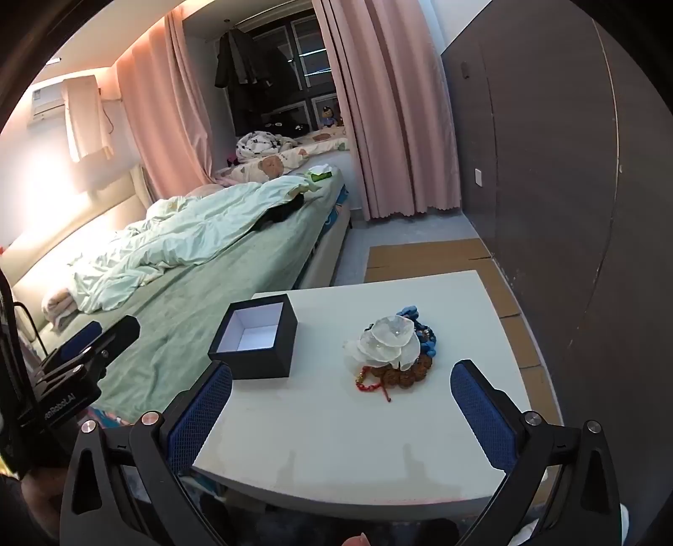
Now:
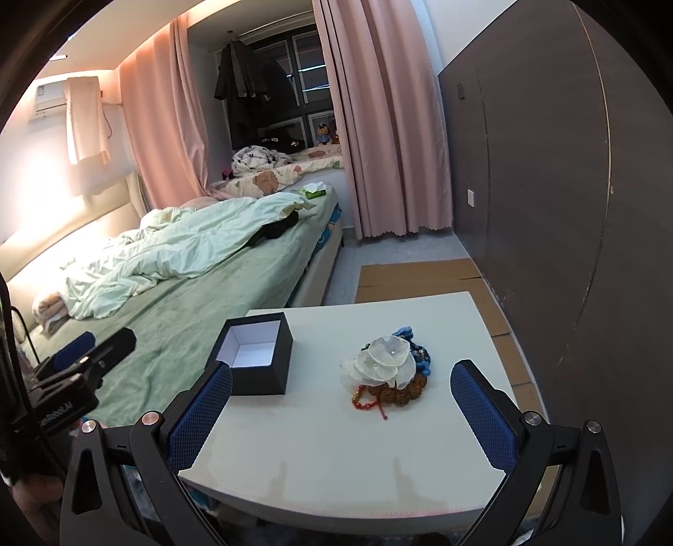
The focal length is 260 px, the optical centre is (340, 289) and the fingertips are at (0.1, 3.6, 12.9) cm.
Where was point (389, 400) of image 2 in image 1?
[393, 381]
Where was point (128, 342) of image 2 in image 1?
[131, 330]
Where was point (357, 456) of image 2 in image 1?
[362, 440]
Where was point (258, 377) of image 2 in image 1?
[262, 360]
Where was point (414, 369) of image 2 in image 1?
[419, 349]
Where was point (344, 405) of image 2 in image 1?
[349, 387]
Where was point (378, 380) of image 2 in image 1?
[381, 361]
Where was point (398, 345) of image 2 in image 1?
[402, 325]
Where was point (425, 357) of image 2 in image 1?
[430, 337]
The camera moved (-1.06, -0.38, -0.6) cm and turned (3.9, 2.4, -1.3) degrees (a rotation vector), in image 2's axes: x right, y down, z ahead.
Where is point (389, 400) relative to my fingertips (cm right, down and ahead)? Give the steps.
Match in image 1: (393, 381)
Lens distortion: small
Without the rotation = (393, 381) rotated by (-3.9, -2.4, 1.3) degrees = (381, 402)
Shift in x = 381 - 389 = -8 px, too small to triangulate
Depth by eye ~ 27.6 cm
Right of the camera ~ 5.7 cm
Down from the camera ~ 12.8 cm
From the fingertips = (right, down, depth) - fingertips = (5.7, 12.8, 27.6) - (0.1, 3.6, 12.9) = (5.6, 9.2, 14.7) cm
Would the fingertips close on that exact spot? no
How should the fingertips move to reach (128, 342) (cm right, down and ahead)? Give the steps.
Match in image 1: (131, 330)
Lens distortion: too large to triangulate
Depth by eye ~ 13.1 cm
Right of the camera ~ -14.6 cm
Down from the camera ~ 3.6 cm
From the fingertips = (right, down, depth) - fingertips = (-14.6, 3.6, 13.1) - (0.1, 3.6, 12.9) = (-14.7, 0.0, 0.2) cm
Would the fingertips close on that exact spot? no
